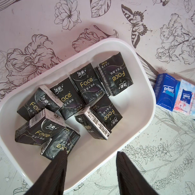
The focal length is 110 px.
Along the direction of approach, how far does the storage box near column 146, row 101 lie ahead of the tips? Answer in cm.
~12.3 cm
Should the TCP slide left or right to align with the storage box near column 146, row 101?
right
